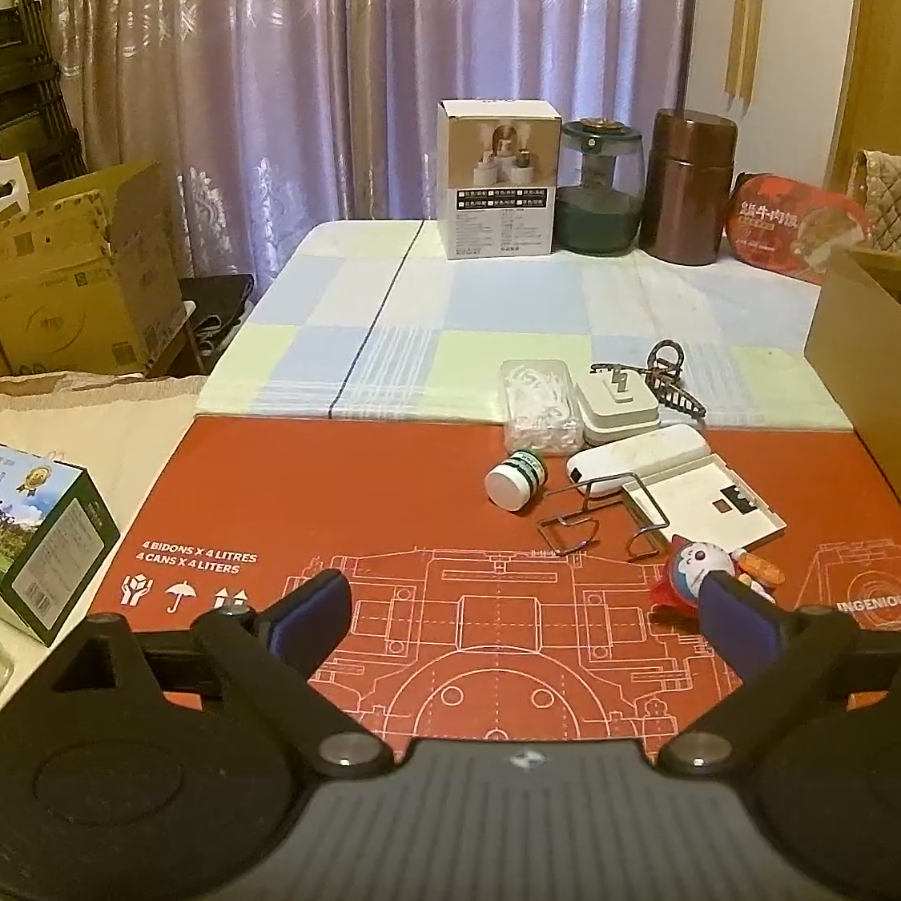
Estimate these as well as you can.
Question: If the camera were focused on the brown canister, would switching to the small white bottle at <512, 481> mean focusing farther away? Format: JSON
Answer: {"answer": "no"}

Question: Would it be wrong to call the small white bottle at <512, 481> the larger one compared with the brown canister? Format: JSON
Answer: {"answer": "yes"}

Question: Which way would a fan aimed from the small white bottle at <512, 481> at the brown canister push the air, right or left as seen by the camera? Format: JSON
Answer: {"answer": "right"}

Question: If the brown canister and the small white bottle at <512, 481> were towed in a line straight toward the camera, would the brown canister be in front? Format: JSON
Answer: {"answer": "no"}

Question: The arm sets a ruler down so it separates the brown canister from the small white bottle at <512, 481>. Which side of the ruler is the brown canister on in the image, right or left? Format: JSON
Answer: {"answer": "right"}

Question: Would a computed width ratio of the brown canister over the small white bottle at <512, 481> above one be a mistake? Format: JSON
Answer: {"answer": "no"}

